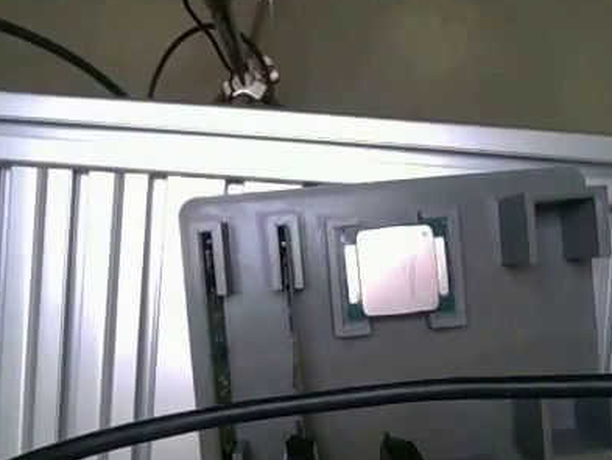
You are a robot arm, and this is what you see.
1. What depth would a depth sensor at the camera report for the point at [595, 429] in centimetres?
28.7
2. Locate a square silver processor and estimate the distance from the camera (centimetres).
[399, 270], 29.8 centimetres
